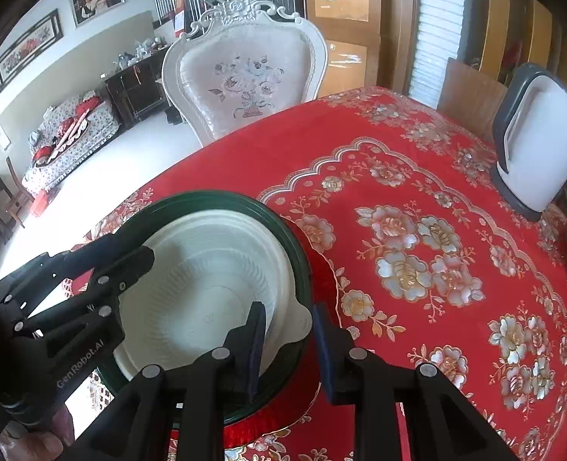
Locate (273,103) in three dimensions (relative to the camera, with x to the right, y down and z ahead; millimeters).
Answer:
(-34, -402, 666)

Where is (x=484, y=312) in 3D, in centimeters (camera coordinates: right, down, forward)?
(21.2, 8.1, 16.9)

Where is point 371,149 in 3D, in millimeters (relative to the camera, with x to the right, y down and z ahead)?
(133, -127, 330)

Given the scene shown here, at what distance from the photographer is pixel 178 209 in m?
0.176

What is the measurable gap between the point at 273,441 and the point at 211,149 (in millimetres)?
395

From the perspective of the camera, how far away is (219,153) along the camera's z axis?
0.351 metres

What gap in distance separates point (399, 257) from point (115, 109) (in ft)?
10.671

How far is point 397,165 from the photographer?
30.4cm

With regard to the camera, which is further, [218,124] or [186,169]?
[218,124]

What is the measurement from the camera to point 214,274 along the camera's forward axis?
0.172 m

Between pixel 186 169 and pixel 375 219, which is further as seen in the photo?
pixel 186 169

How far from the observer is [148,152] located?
1.866 meters

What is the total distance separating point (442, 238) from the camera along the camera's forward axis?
0.744 ft

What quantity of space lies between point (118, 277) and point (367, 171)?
0.300 metres

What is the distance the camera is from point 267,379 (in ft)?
0.333

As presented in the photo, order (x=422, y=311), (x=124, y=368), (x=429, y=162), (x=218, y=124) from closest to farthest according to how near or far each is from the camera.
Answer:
(x=124, y=368)
(x=422, y=311)
(x=429, y=162)
(x=218, y=124)

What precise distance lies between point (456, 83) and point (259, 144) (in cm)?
81.0

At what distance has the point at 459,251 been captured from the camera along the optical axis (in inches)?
8.43

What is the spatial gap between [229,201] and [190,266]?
58 mm

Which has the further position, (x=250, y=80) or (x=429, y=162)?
(x=250, y=80)

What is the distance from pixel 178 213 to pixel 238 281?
7.3 cm

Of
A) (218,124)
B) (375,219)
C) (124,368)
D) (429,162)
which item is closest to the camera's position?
(124,368)

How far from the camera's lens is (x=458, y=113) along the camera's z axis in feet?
2.043
